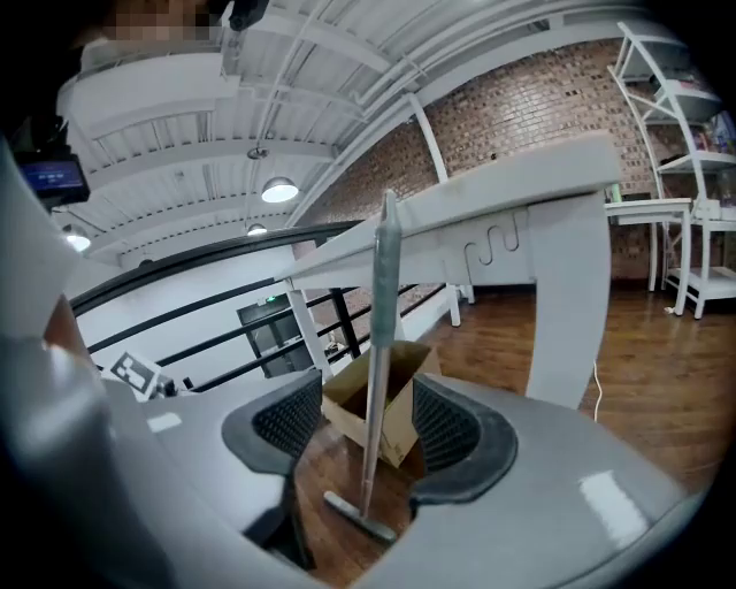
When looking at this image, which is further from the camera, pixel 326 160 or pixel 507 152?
pixel 326 160

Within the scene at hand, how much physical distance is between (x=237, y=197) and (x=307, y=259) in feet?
14.670

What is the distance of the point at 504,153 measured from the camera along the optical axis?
1.071 metres

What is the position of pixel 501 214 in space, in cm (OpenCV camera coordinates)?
(8.2, -4.7, 8.6)

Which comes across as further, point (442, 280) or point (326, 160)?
point (326, 160)

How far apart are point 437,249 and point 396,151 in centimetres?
247.4

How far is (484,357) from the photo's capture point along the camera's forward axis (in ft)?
2.778

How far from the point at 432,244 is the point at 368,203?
273.4cm

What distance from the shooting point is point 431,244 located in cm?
13.2

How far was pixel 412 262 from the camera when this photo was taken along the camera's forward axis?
0.155 meters

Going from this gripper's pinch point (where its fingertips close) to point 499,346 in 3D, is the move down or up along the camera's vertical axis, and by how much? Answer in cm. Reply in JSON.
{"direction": "down", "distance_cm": 27.7}

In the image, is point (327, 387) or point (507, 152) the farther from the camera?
point (507, 152)

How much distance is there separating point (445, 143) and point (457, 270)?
84.22 inches

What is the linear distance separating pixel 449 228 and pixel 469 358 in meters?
1.026

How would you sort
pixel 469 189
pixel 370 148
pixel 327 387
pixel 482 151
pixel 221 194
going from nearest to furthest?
1. pixel 469 189
2. pixel 327 387
3. pixel 482 151
4. pixel 370 148
5. pixel 221 194

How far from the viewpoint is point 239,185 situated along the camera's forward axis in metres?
2.755

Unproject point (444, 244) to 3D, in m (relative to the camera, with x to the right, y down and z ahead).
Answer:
(0.058, -0.036, 0.124)

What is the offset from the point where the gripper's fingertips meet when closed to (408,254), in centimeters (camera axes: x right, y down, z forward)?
(4.3, -8.7, 4.7)

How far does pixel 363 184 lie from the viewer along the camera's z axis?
2.456 meters

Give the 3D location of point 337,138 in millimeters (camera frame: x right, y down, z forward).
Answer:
(-536, -2633, 2393)

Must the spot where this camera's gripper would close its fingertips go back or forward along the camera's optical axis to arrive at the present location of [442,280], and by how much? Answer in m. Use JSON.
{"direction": "forward", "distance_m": 0.032}

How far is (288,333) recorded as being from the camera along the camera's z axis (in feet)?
19.356

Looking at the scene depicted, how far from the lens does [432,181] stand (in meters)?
1.693

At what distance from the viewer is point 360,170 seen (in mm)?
2397

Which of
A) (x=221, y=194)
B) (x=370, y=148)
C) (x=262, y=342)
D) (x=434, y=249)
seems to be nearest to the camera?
(x=434, y=249)

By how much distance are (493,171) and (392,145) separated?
8.391 ft

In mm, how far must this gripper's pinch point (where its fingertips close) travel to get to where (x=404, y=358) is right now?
744
